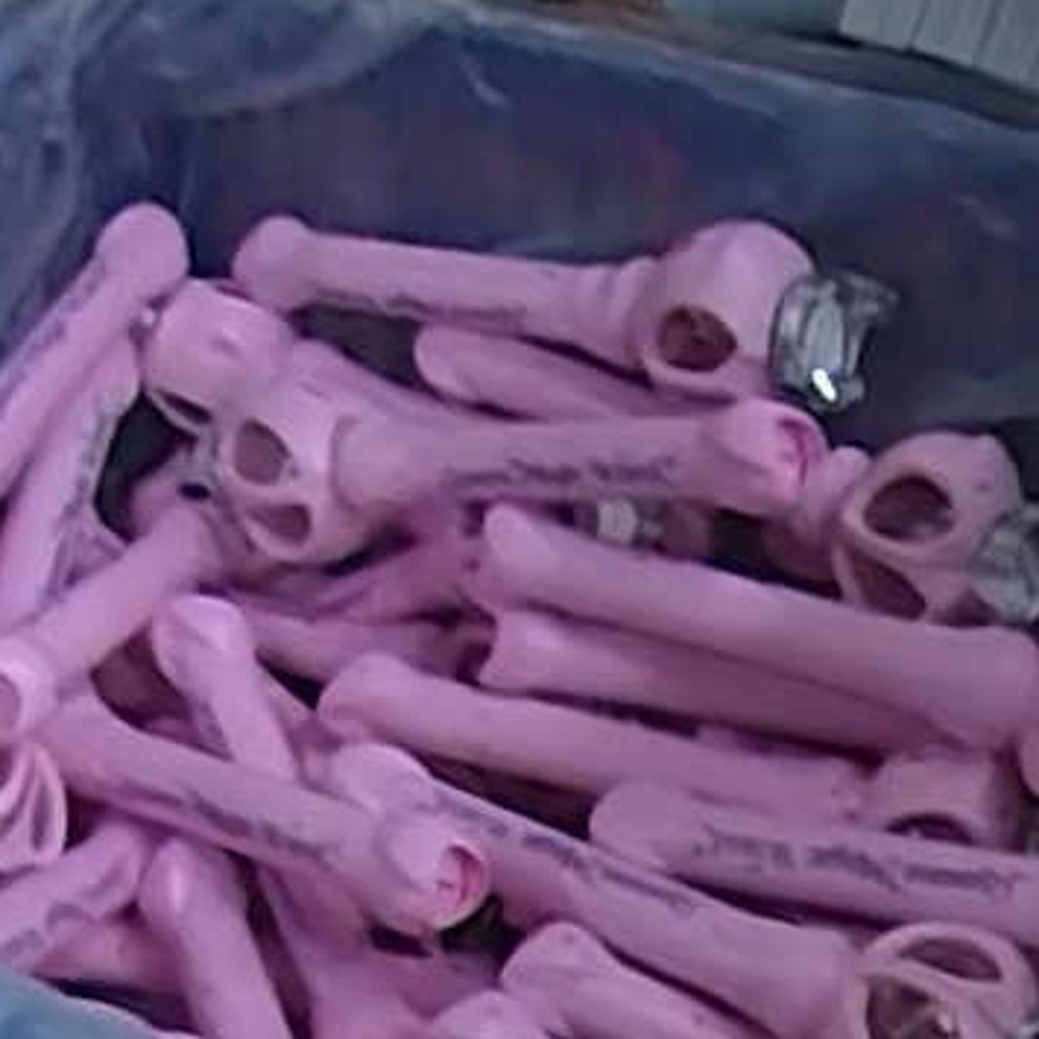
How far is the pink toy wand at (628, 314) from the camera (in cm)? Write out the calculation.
Endpoints: (237, 252), (886, 319)
True size ≈ 31.2 cm
Size in the image = sqrt((886 - 237)^2 + (319 - 252)^2) = 652 px
Focal length ≈ 2060 px
Depth = focal length * true size / size in the image = 2060 * 31.2 / 652 = 98.6 cm
